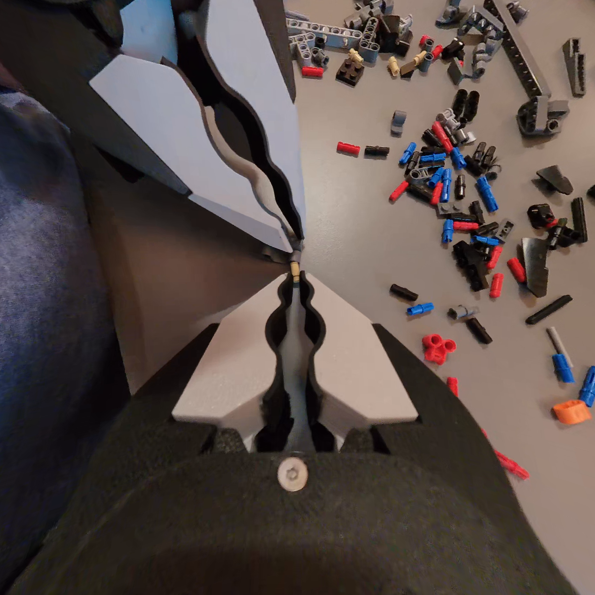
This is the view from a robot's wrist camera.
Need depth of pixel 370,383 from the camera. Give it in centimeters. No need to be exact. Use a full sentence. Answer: Seen from the camera, pixel 370,383 lies at a depth of 7 centimeters.
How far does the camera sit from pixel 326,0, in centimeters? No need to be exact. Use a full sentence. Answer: The distance between the lens and pixel 326,0 is 21 centimeters.
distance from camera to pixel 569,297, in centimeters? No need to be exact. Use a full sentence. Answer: From the viewpoint of this photo, pixel 569,297 is 15 centimeters away.
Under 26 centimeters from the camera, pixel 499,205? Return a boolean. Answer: True
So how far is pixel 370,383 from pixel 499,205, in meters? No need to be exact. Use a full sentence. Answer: distance from pixel 370,383 to pixel 499,205 is roughly 0.17 meters
